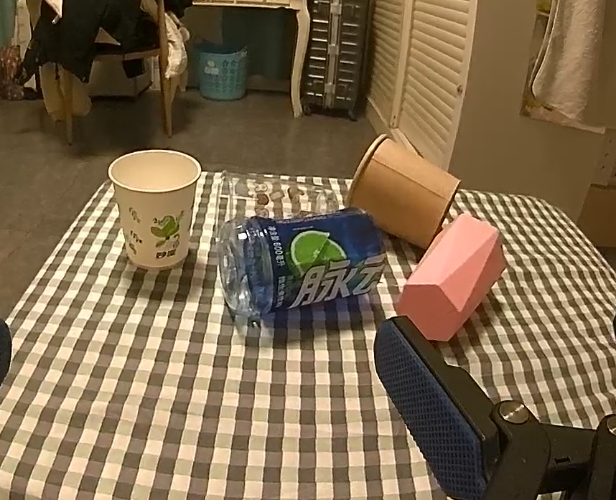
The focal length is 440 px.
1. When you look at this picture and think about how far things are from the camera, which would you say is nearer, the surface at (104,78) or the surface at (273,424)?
the surface at (273,424)
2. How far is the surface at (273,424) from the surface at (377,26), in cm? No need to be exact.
230 cm
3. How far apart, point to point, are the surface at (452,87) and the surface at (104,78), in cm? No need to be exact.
171 cm
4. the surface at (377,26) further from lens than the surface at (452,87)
yes
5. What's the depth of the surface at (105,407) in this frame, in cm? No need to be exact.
23 cm
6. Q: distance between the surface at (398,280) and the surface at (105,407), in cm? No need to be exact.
25 cm
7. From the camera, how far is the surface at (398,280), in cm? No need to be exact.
37 cm
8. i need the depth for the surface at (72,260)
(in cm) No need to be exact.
33 cm
